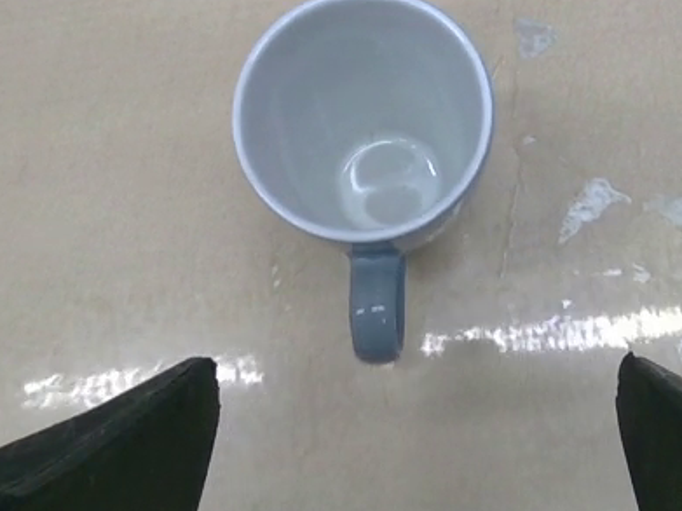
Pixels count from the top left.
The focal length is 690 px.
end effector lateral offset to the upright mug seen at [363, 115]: left by 1.9 centimeters
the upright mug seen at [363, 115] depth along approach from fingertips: 11.5 centimeters
